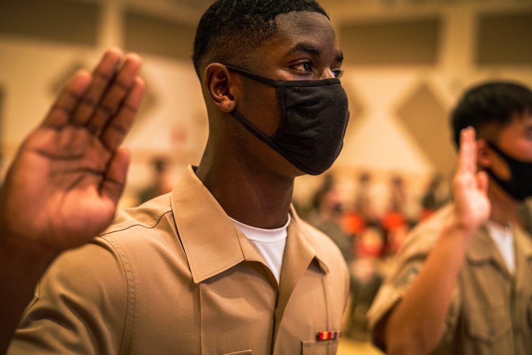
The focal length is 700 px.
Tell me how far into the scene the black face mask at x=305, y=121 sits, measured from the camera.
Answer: 90.1 cm
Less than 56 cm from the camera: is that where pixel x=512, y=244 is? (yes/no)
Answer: no
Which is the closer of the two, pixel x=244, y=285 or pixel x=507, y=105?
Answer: pixel x=244, y=285
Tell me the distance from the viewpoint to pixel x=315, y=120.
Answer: 90.9 cm
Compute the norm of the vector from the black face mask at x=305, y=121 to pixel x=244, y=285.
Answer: 22.3 cm
